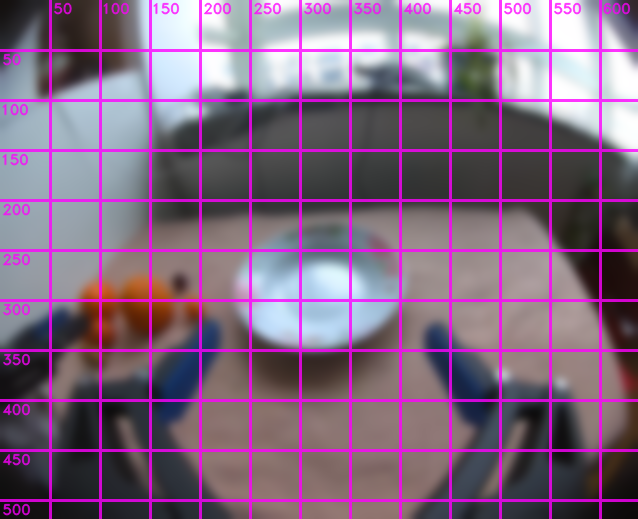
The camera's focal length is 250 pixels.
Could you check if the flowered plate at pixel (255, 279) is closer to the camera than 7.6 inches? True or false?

False

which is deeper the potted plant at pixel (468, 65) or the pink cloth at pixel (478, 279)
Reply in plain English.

Between the potted plant at pixel (468, 65) and the pink cloth at pixel (478, 279), the one lying at greater depth is the potted plant.

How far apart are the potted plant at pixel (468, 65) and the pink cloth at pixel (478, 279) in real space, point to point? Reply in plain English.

The distance of the potted plant at pixel (468, 65) from the pink cloth at pixel (478, 279) is about 15.4 inches.

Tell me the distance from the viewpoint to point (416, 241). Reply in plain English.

Point (416, 241) sits 12.6 inches from the camera.

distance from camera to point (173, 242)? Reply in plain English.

Point (173, 242) lies at roughly 16.0 inches from the camera.

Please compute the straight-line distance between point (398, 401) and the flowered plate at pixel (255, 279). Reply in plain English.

The segment joining point (398, 401) and the flowered plate at pixel (255, 279) has a length of 7.7 inches.

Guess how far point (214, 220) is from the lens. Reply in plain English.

Along the camera's viewing axis, point (214, 220) is 17.4 inches out.

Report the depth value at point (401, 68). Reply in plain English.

Measured from the camera, point (401, 68) is 25.6 inches away.

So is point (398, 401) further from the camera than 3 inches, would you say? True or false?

True

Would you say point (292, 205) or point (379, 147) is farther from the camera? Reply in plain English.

Ranking point (292, 205) and point (379, 147) by depth, the farther comes out as point (292, 205).

